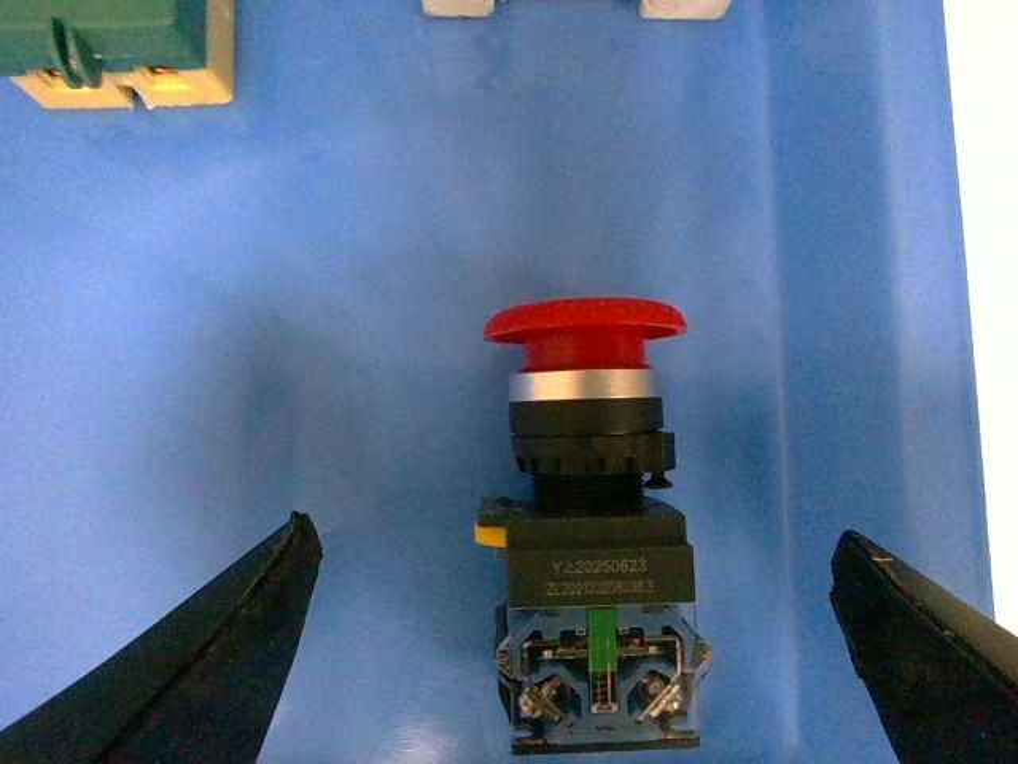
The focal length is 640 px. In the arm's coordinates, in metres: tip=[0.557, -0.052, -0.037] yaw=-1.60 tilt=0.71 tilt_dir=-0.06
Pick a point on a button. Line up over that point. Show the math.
Button: at (586, 526)
Spot straight below the gripper: (560, 524)
Error right in the image ≈ 0.005 m
Error up in the image ≈ 0.000 m
Image right, in the arm's axes = (cos(yaw), sin(yaw)) = (cos(-1.60), sin(-1.60)) = (-0.029, -1.000)
Image up, in the arm's axes = (-sin(yaw), cos(yaw)) = (1.000, -0.029)
Move = error right × image right + error up × image up = 0.005 × (-0.029, -1.000) + 0.000 × (1.000, -0.029) = (0.000, -0.005) m
Goal = tip + move = (0.557, -0.052) + (0.000, -0.005) = (0.557, -0.057) m
Length of the move = √(0.000² + (-0.005)²) = 0.005 m
Lined up before moving (within 0.02 m)? 0.005 < 0.02, so yes
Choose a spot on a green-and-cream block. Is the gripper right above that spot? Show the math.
Green-and-cream block: at (112, 48)
Spot straight below the gripper: (560, 524)
Error right in the image ≈ -0.088 m
Error up in the image ≈ 0.089 m
Image right, in the arm's axes = (cos(yaw), sin(yaw)) = (cos(-1.60), sin(-1.60)) = (-0.029, -1.000)
Image up, in the arm's axes = (-sin(yaw), cos(yaw)) = (1.000, -0.029)
Move = error right × image right + error up × image up = -0.088 × (-0.029, -1.000) + 0.089 × (1.000, -0.029) = (0.092, 0.085) m
Goal = tip + move = (0.557, -0.052) + (0.092, 0.085) = (0.649, 0.033) m
Length of the move = √(0.092² + 0.085²) = 0.125 m
Lined up (within 0.02 m)? 0.125 ≥ 0.02, so no
